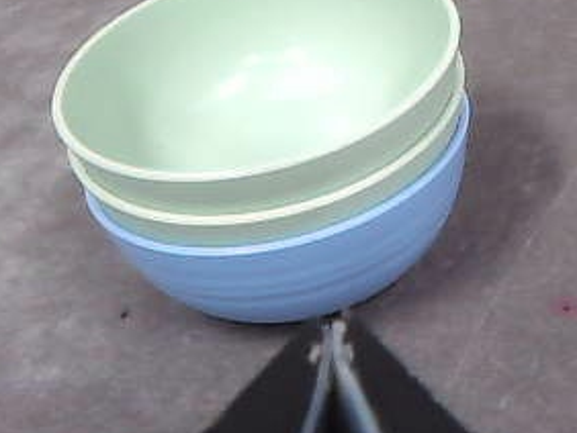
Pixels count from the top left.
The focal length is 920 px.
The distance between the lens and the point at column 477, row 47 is 17.8in.
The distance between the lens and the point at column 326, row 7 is 13.9in.
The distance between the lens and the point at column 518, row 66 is 16.9in.
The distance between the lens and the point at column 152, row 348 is 12.9in.
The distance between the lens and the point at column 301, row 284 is 11.1in.
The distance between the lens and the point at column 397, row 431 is 3.8in.
